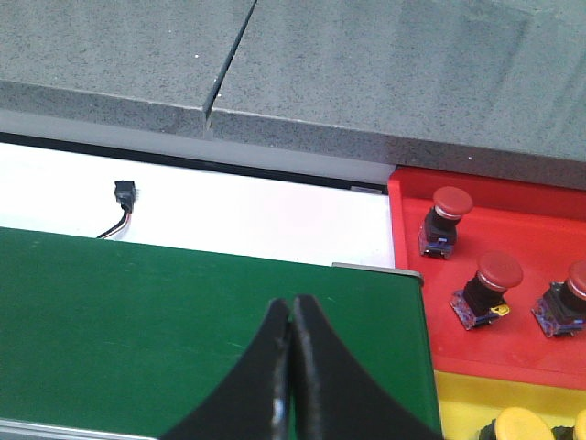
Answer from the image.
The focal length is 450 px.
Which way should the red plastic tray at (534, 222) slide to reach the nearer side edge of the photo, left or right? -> right
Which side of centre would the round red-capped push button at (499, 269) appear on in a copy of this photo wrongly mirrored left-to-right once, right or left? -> left
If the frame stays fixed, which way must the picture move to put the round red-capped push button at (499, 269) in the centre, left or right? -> left
